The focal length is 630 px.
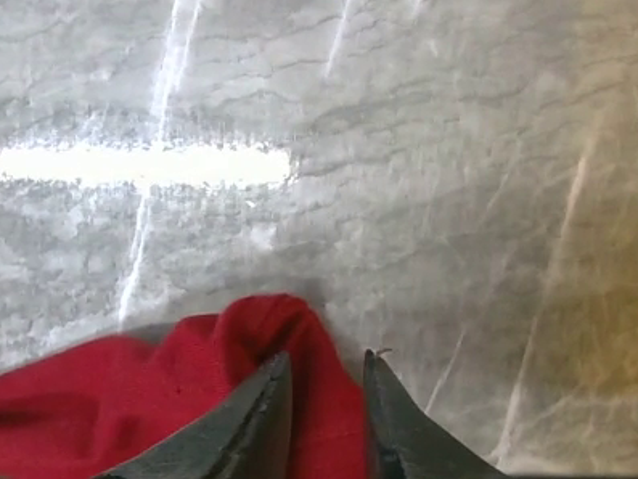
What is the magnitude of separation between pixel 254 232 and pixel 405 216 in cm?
4.2

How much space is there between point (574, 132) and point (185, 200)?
105 millimetres

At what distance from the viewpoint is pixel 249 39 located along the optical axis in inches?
6.71

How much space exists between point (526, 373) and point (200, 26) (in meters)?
0.128

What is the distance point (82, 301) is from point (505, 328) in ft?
0.407

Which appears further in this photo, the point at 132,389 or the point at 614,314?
the point at 132,389

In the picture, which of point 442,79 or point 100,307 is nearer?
point 442,79

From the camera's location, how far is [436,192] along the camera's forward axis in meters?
0.167

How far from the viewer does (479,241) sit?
0.167m

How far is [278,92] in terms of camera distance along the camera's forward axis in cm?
17.1

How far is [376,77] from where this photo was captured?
0.166m

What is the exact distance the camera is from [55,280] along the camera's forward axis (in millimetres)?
192

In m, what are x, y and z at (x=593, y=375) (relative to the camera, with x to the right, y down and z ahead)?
(0.075, 0.037, 0.166)

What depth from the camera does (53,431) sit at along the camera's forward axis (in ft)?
0.657

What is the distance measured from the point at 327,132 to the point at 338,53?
0.020 meters

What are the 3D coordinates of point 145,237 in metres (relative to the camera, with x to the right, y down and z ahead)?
(-0.050, 0.000, 0.185)

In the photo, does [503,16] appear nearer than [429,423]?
No

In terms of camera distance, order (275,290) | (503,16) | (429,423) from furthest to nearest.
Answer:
(275,290)
(503,16)
(429,423)

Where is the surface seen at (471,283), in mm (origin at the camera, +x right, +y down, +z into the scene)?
(41, 12, 169)

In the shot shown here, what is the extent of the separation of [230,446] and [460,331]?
0.313ft

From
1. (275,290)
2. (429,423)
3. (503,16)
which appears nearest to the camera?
(429,423)

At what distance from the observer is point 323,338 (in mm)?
173

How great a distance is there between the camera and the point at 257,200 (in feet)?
0.579
